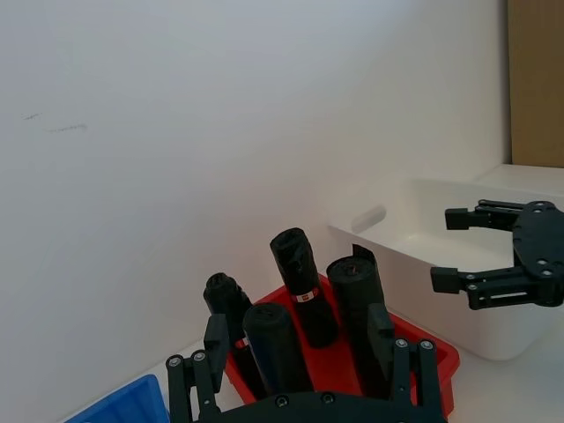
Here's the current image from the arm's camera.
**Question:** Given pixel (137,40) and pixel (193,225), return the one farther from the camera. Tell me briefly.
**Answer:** Probably pixel (193,225).

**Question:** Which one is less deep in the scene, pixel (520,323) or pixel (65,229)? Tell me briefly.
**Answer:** Pixel (520,323) is closer to the camera.

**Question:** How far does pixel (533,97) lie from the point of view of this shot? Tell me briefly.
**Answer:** Maybe 738 mm.

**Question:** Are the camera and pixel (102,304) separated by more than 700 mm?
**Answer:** no

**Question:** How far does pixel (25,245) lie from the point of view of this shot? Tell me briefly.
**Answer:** Looks like 410 mm.

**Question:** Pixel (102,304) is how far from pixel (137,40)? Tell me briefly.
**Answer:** They're about 346 mm apart.

